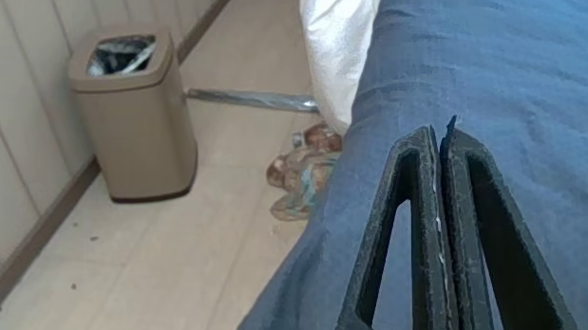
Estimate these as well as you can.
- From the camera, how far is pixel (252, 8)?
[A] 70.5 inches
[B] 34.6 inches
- [A]
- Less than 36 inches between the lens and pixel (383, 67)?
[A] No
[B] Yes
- [B]
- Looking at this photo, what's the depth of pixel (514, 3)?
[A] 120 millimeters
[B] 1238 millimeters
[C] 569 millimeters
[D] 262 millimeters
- [C]
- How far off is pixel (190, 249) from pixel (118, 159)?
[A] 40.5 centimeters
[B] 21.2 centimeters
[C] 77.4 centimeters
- [B]
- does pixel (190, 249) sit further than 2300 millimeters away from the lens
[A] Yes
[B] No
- [B]
